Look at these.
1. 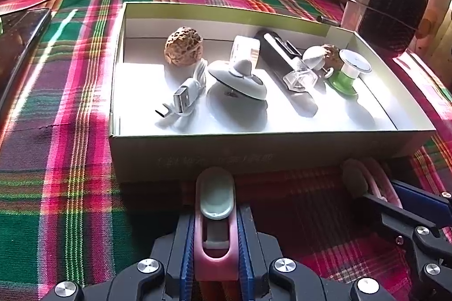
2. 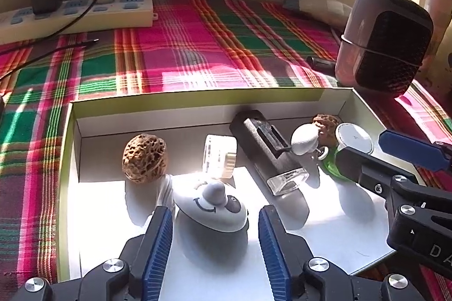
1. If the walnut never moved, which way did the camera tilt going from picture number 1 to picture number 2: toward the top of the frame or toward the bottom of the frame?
Toward the top of the frame
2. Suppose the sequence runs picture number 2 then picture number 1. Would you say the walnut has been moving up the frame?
Yes
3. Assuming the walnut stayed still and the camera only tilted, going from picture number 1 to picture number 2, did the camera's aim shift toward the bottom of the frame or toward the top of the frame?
Toward the top of the frame
